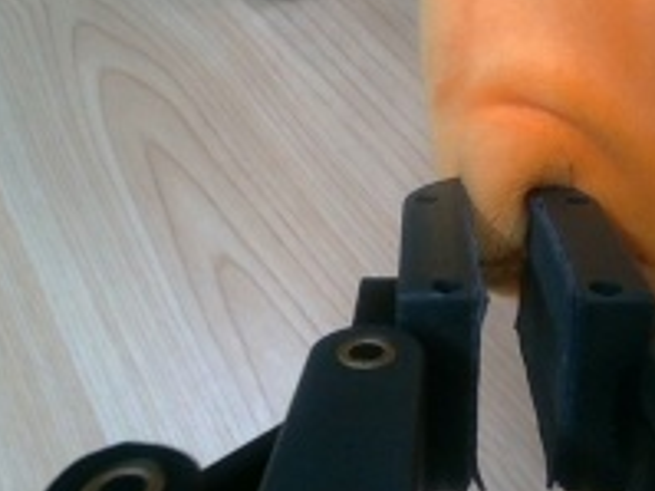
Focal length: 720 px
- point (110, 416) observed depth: 188 mm
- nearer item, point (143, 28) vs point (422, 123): point (422, 123)
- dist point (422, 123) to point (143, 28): 110 mm
